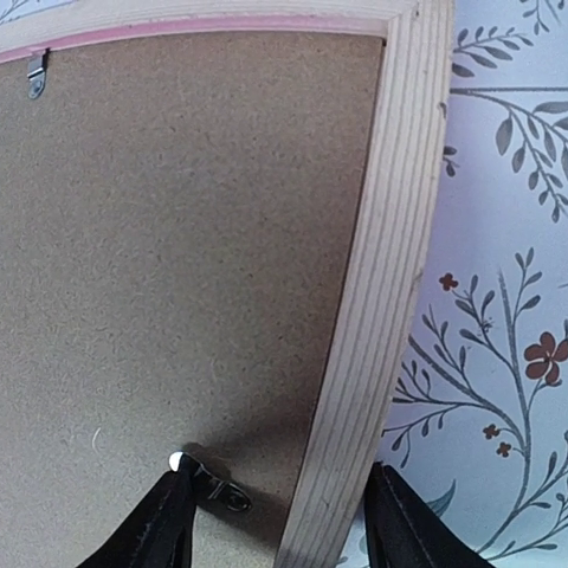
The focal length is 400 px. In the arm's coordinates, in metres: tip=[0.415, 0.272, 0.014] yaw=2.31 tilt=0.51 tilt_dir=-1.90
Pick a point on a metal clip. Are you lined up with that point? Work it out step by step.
Metal clip: pixel (38, 64)
Spot straight below the gripper: (280, 485)
Error right in the image ~ -0.088 m
Error up in the image ~ 0.136 m
Image right, in the arm's axes = (cos(yaw), sin(yaw)) = (cos(2.31), sin(2.31)) = (-0.674, 0.739)
Image up, in the arm's axes = (-sin(yaw), cos(yaw)) = (-0.739, -0.674)
Move = error right * image right + error up * image up = -0.088 * (-0.674, 0.739) + 0.136 * (-0.739, -0.674) = (-0.041, -0.157) m
Goal = tip + move = (0.415, 0.272) + (-0.041, -0.157) = (0.374, 0.115) m
Length of the move = sqrt((-0.041)**2 + (-0.157)**2) = 0.162 m
Lined up (within 0.02 m)? 0.162 >= 0.02, so no
